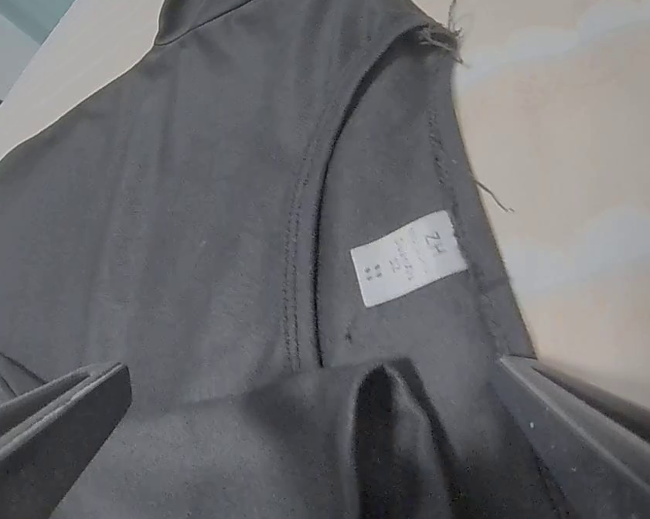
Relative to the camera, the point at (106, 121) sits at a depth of 28.1 centimetres.
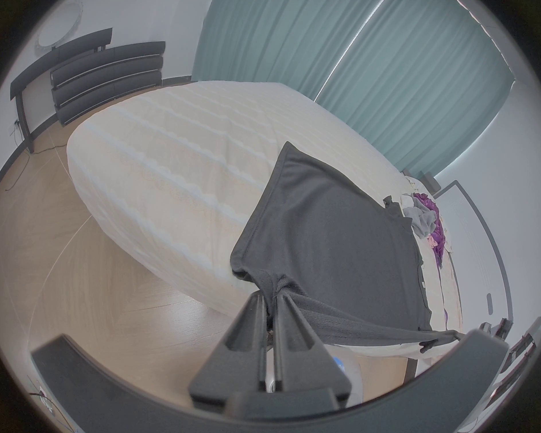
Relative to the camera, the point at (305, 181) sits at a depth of 30.3 centimetres.
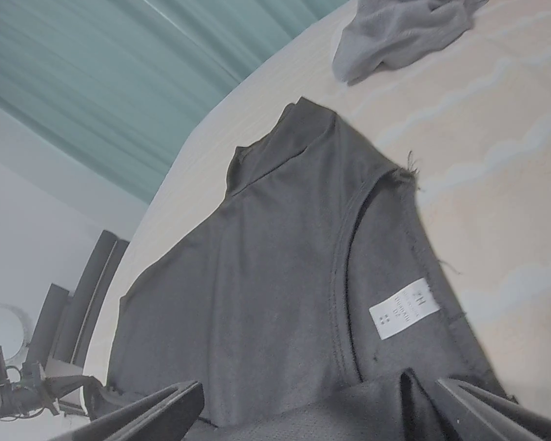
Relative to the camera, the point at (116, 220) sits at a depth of 233.2 centimetres.
